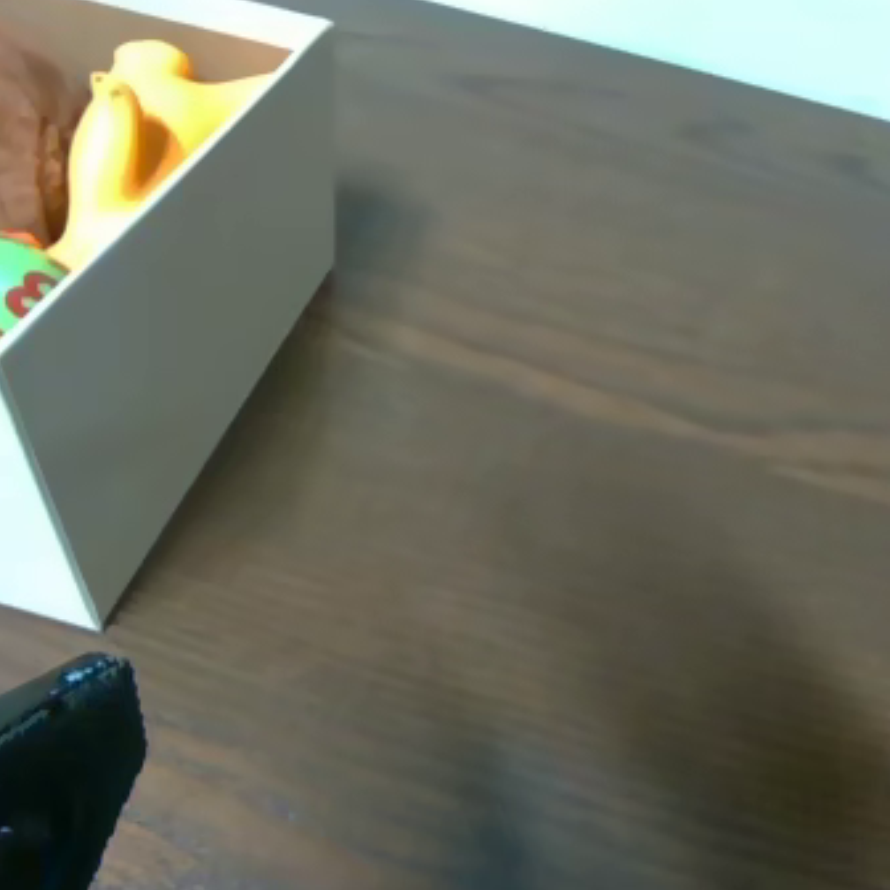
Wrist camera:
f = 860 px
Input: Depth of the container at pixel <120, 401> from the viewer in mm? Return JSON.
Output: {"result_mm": 218}
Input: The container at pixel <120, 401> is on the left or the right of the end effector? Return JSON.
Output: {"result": "left"}
